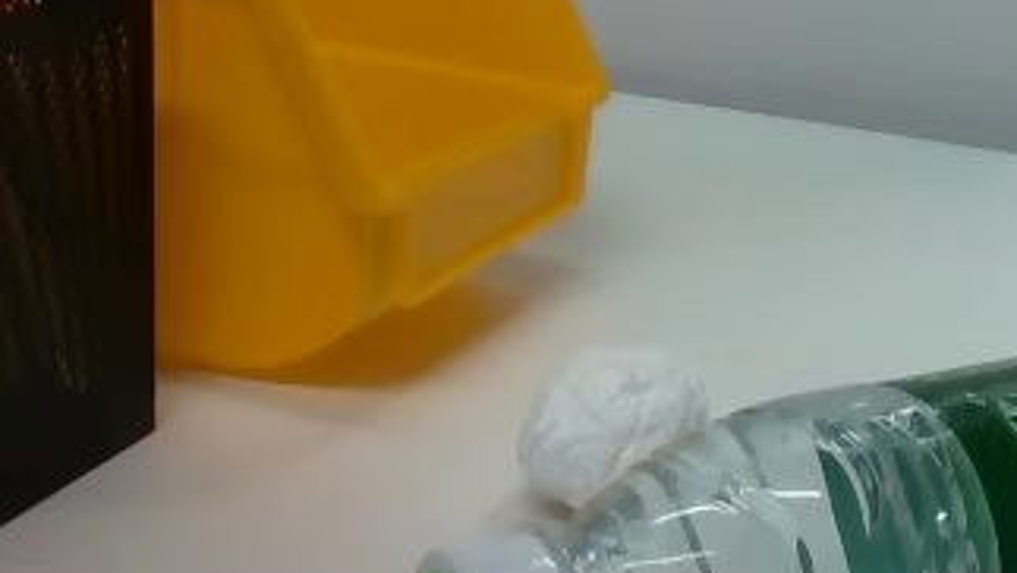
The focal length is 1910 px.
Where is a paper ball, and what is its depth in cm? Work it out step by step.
Location: (606, 417)
Edge pixels: (523, 467), (681, 364)
Span in the image = √((681 − 523)² + (467 − 364)²) = 189 px
Real span ≈ 4.2 cm
Distance = focal length × real span / span in the image = 1910 × 4.2 / 189 = 42.4 cm
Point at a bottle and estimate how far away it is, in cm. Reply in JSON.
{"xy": [895, 517], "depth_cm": 33.5}
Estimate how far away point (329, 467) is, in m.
0.446
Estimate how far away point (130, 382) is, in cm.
44.1
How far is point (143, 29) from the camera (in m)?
0.421
